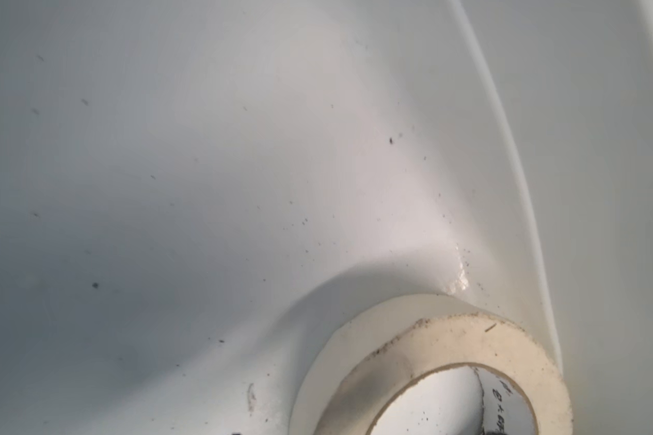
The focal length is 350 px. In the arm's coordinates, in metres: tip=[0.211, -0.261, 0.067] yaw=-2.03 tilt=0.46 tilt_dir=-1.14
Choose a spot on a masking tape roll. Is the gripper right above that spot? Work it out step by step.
Masking tape roll: pixel (419, 335)
Going straight down, the gripper lands at: (350, 388)
Offset right in the picture ≈ 0.023 m
Offset up in the picture ≈ 0.015 m
Picture right, in the arm's axes = (cos(yaw), sin(yaw)) = (cos(-2.03), sin(-2.03)) = (-0.443, -0.896)
Picture up, in the arm's axes = (-sin(yaw), cos(yaw)) = (0.896, -0.443)
Move = offset right × picture right + offset up × picture up = 0.023 × (-0.443, -0.896) + 0.015 × (0.896, -0.443) = (0.003, -0.027) m
Goal = tip + move = (0.211, -0.261) + (0.003, -0.027) = (0.214, -0.288) m
Distance to move = √(0.003² + (-0.027)²) = 0.027 m
Lined up (within 0.02 m)? 0.027 ≥ 0.02, so no
